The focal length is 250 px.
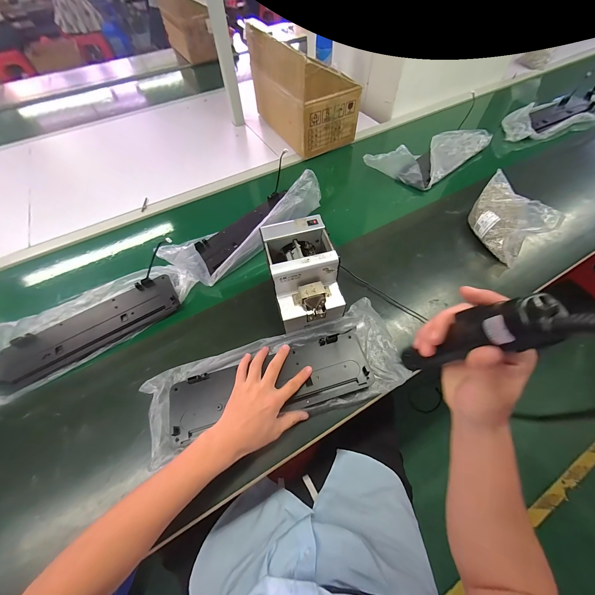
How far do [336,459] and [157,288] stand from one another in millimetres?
557

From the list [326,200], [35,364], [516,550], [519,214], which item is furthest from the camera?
[326,200]

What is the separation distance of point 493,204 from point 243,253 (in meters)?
0.624

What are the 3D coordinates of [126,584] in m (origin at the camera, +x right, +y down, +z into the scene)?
(-0.482, 0.810, 0.710)

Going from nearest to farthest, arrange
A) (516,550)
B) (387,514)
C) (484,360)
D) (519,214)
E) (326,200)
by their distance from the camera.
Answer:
1. (484,360)
2. (516,550)
3. (387,514)
4. (519,214)
5. (326,200)

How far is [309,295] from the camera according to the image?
457 mm

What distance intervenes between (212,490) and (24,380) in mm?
432

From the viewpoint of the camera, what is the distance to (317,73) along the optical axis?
26.52 inches

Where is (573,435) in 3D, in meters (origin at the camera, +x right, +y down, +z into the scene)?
(1.003, 0.500, 0.912)

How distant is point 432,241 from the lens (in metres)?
0.678

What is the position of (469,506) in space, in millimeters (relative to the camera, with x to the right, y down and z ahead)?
(199, 241, 290)

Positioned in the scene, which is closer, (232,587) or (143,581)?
(232,587)

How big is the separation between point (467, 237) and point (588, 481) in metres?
1.023

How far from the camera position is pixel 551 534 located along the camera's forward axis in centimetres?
92.6

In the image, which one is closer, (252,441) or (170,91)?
(252,441)

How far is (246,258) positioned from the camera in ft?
2.035

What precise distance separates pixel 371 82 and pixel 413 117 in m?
0.218

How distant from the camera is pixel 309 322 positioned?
19.80 inches

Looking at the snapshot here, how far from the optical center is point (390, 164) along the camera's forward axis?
2.500ft

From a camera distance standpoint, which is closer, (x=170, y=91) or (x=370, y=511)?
(x=370, y=511)

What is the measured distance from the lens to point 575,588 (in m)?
0.838

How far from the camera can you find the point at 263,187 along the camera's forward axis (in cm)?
125.1

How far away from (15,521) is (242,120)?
1.218 meters
